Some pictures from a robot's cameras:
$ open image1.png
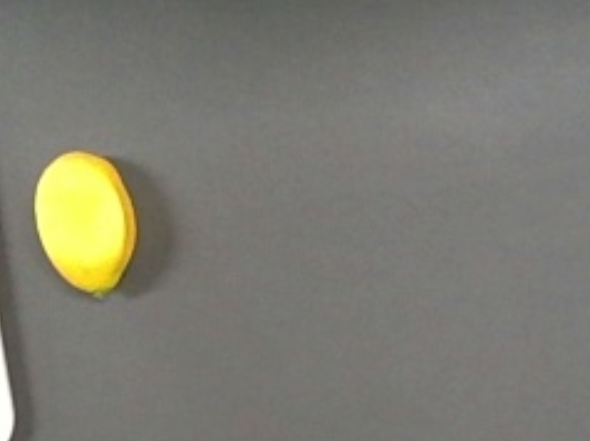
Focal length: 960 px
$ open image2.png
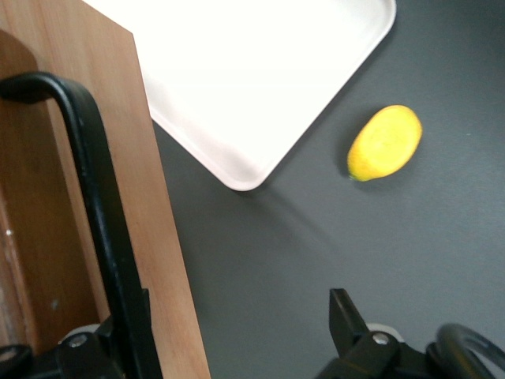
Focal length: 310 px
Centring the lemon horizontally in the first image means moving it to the right.
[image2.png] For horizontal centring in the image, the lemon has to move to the left.
